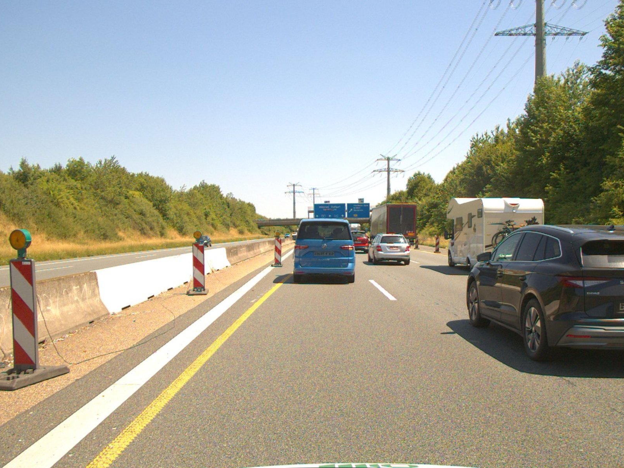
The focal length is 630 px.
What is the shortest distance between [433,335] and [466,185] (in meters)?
71.0

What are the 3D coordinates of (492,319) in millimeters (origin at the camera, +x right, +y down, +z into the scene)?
(2844, 1294, 9839)

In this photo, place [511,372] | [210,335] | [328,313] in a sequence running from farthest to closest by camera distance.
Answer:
[328,313] > [210,335] > [511,372]

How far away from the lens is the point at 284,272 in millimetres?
23701

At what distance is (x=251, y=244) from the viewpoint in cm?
3910

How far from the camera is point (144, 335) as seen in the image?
30.6ft

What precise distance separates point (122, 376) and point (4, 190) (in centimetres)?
5982

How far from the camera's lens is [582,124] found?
44160 millimetres

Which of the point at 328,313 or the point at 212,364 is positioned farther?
the point at 328,313

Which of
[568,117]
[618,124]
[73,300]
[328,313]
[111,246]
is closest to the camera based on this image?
[73,300]

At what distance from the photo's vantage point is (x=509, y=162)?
231ft

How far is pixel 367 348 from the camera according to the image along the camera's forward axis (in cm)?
834

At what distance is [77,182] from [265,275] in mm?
64826

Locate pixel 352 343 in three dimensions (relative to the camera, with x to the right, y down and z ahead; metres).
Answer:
(0.56, 1.44, 8.73)

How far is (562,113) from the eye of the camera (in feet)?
173

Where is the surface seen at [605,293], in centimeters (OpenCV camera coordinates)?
(311, 60, 655)

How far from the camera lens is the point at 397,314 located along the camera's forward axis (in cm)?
1163

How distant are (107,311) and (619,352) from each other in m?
8.38

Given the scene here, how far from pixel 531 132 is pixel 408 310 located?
161 feet

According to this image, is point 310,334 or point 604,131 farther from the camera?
point 604,131

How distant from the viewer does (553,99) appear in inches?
2261

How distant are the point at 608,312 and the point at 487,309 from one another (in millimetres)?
3473
